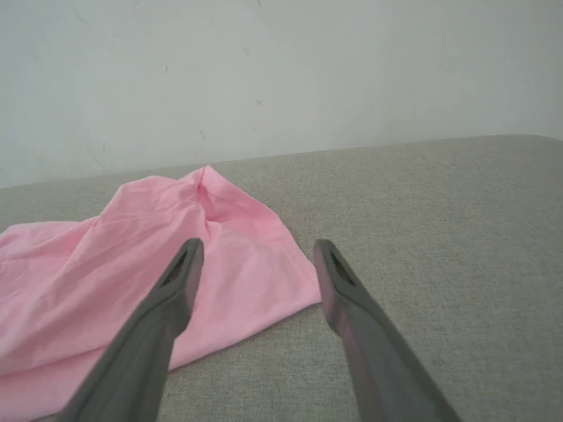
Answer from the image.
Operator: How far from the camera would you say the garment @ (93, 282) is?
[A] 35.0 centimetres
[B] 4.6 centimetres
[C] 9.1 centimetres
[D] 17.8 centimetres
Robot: D
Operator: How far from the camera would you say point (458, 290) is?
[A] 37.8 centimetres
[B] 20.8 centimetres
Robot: B
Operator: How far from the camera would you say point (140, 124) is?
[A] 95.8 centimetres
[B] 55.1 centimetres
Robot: B
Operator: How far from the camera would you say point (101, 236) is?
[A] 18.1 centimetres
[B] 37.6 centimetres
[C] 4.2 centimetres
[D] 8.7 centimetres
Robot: A
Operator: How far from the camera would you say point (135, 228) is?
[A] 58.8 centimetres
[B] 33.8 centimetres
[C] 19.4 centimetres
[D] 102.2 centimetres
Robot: C
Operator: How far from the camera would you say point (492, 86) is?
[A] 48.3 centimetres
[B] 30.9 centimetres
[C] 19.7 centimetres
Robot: A
